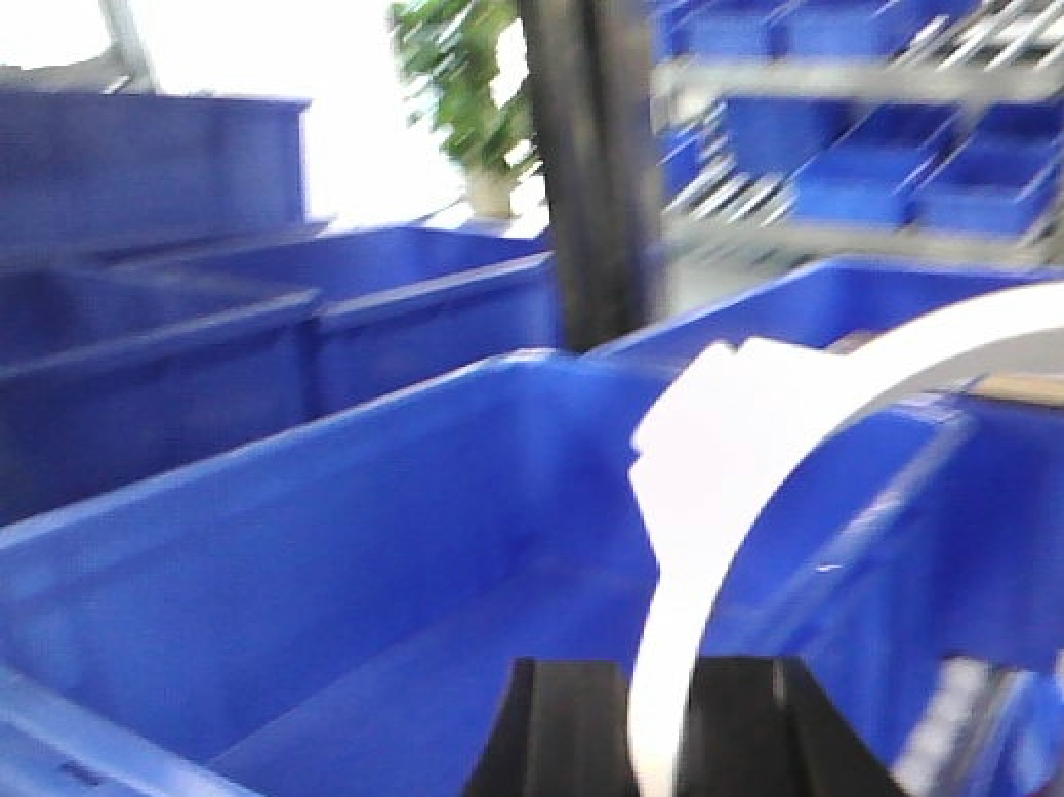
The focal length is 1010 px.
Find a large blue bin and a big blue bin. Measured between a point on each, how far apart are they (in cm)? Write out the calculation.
Large blue bin: pixel (134, 373), depth ≈ 67.3 cm
Big blue bin: pixel (103, 173), depth ≈ 107.7 cm
Gap across the image ≈ 33.6 cm
Depth gap = 107.7 − 67.3 = 40.4 cm
Total distance = √(gap across the image² + depth gap²) = √(33.6² + 40.4²) = 52.5 cm
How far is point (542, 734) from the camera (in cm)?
9.8
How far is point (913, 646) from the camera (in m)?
0.539
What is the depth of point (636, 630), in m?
0.662
